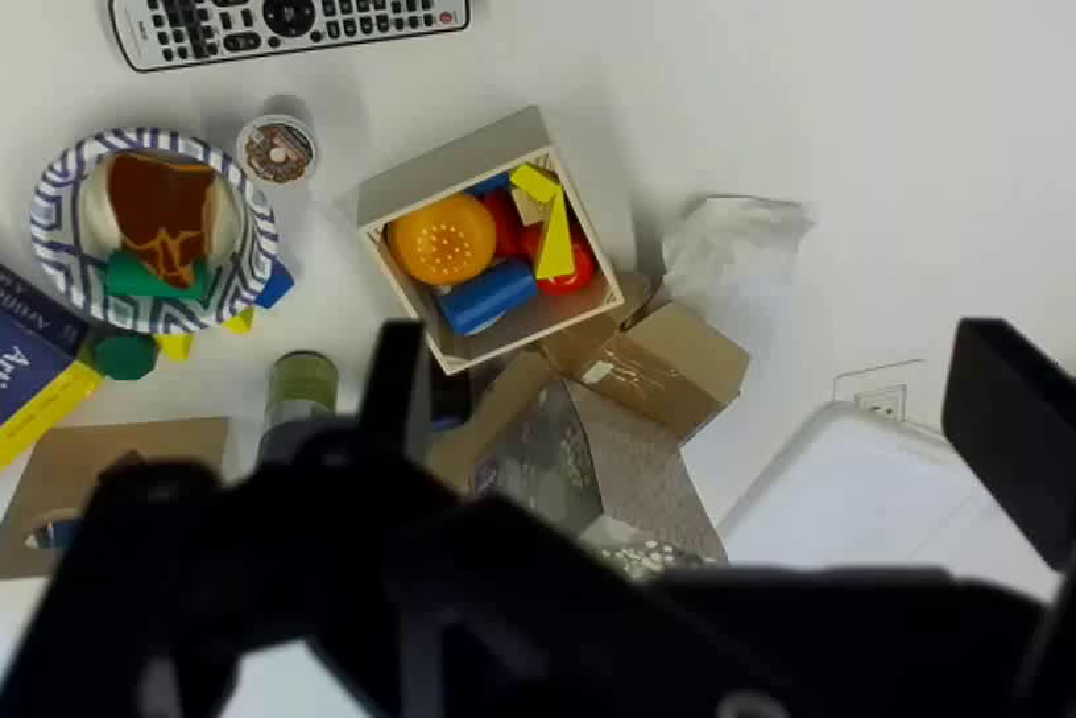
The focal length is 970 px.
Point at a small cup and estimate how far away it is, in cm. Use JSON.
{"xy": [277, 149], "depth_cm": 58.4}
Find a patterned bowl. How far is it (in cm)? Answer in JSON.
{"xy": [252, 203], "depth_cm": 60.1}
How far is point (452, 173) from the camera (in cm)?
60.3
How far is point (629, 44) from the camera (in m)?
0.618
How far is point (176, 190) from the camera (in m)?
0.608
